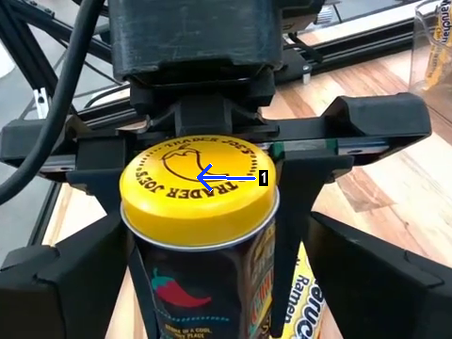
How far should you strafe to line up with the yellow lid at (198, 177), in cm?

left by 0.8 centimeters

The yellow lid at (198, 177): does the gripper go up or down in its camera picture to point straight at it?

up

